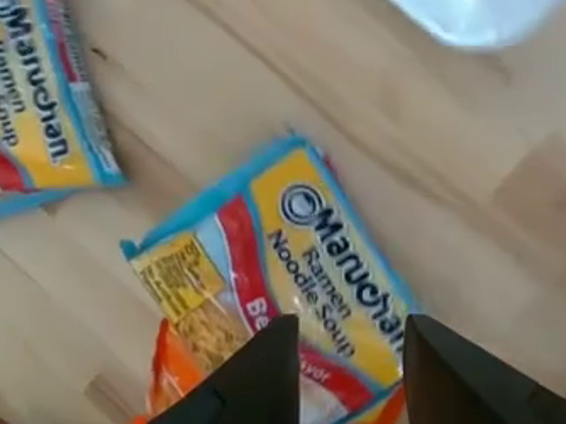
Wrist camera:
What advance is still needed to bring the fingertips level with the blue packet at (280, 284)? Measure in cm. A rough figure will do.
14 cm

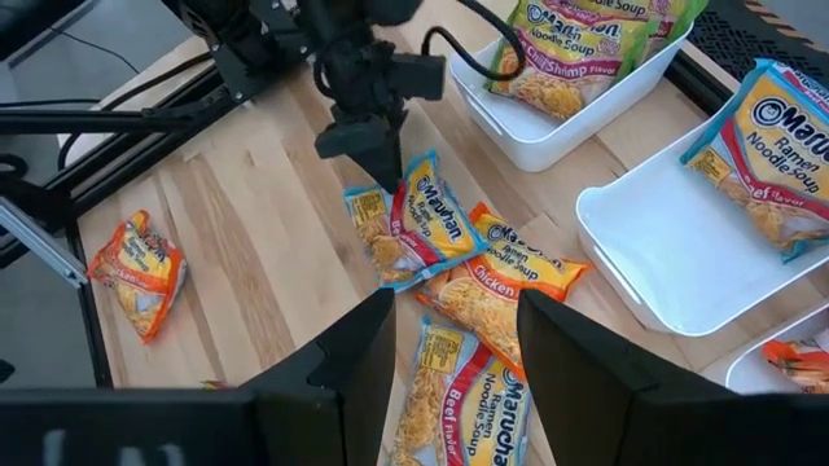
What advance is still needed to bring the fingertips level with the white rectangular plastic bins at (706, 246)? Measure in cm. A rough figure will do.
26 cm

